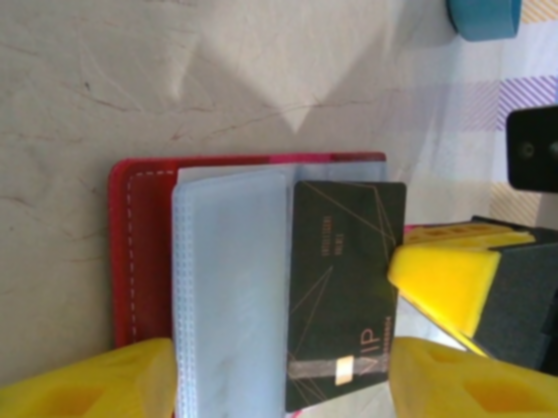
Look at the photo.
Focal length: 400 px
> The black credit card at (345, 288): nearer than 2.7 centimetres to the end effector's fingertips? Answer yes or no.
No
